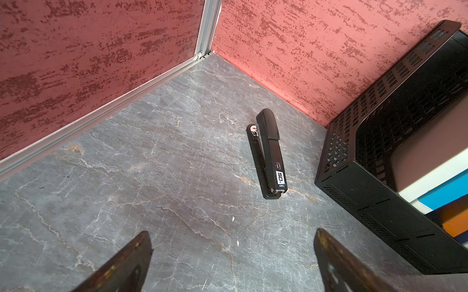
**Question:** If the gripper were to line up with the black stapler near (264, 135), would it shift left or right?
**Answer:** right

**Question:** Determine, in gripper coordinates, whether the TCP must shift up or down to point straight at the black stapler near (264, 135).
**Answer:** down

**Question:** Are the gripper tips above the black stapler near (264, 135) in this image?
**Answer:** no

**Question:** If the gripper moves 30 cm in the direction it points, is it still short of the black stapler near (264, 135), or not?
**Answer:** no

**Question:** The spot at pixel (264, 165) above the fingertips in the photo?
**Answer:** yes

